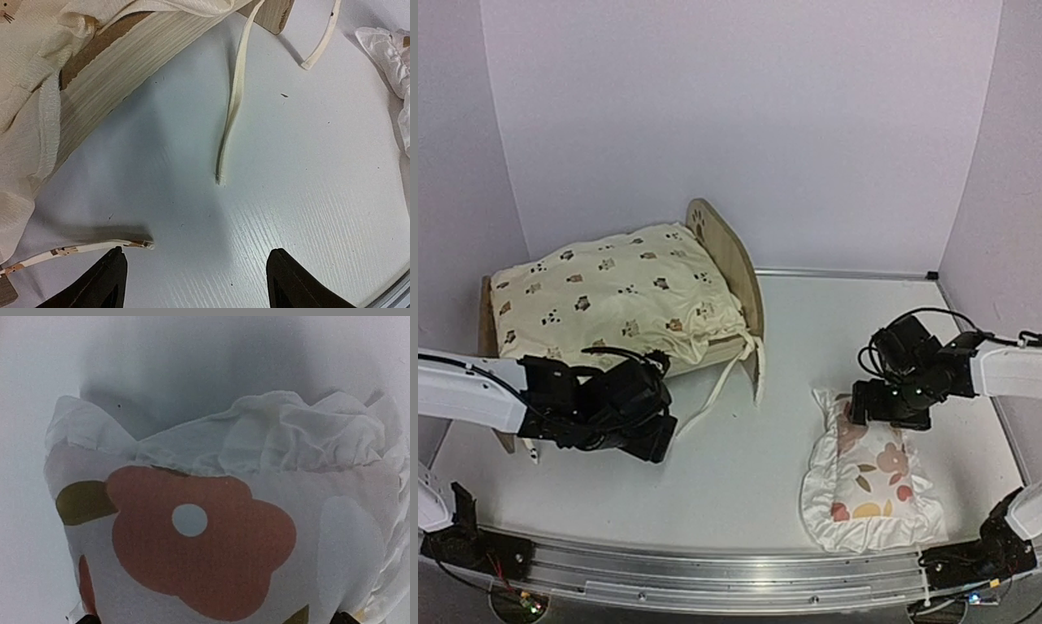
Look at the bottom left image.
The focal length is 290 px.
In this image, the depth of the pillow at pixel column 207, row 537 is roughly 9 cm.
In this image, the depth of the point at column 38, row 531 is roughly 17 cm.
In this image, the depth of the point at column 387, row 591 is roughly 13 cm.
In this image, the depth of the point at column 388, row 523 is roughly 12 cm.
In this image, the depth of the point at column 63, row 615 is roughly 17 cm.
In this image, the depth of the point at column 319, row 558 is roughly 9 cm.
